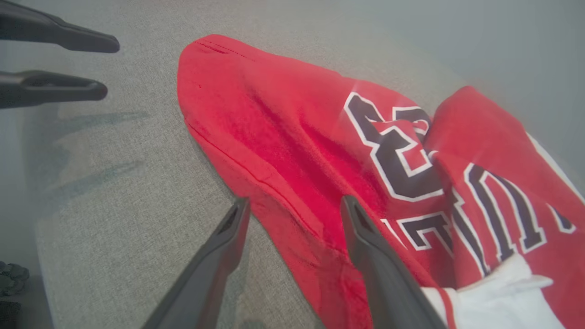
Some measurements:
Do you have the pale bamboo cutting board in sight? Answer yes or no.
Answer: No
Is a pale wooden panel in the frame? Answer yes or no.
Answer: No
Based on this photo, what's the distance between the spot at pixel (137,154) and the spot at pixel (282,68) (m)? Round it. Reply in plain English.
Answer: ~0.12 m
